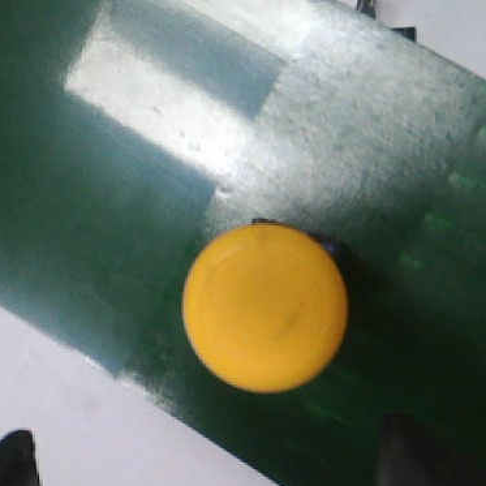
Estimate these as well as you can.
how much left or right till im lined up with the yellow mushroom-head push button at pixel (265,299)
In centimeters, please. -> Right 1.1 cm
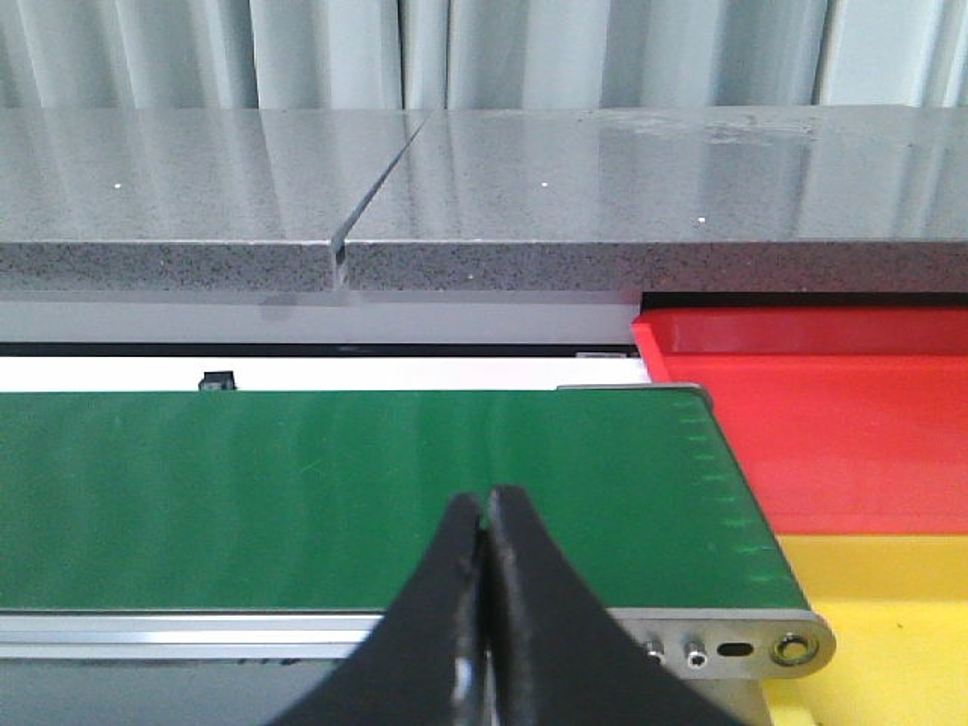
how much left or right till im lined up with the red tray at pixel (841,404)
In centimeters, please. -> Right 23.4 cm
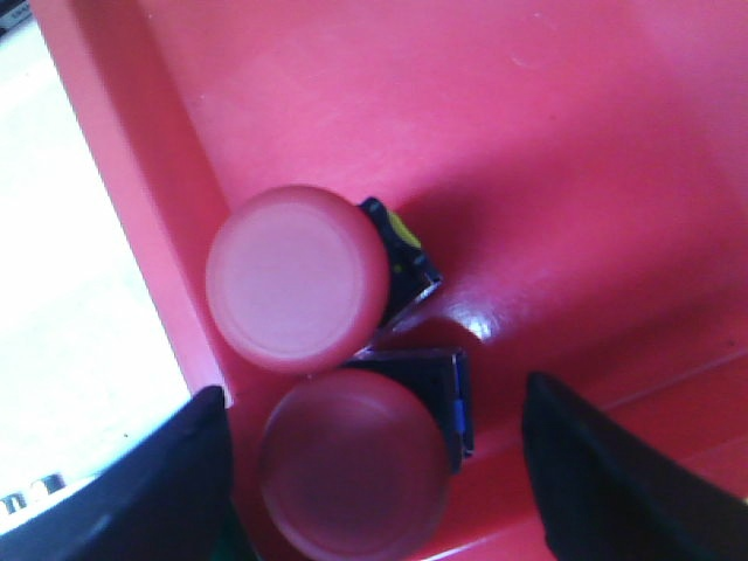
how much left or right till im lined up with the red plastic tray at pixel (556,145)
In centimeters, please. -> Right 5.4 cm
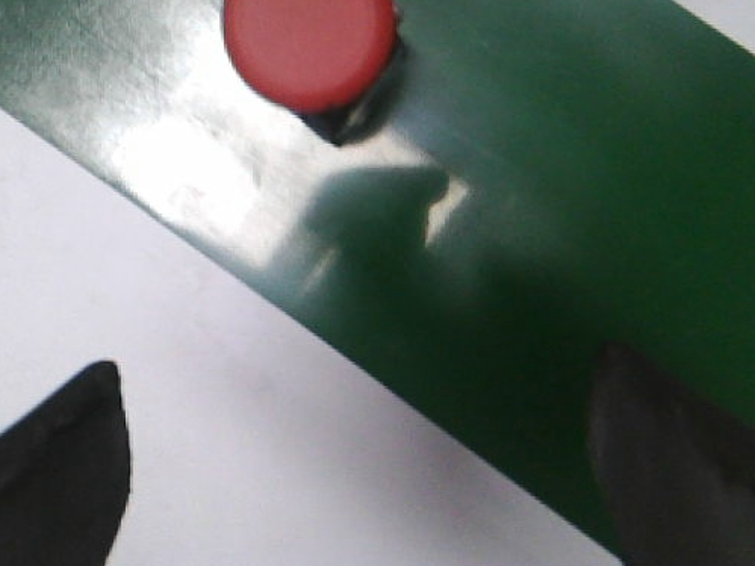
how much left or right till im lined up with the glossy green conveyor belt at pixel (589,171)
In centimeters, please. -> Right 6.9 cm
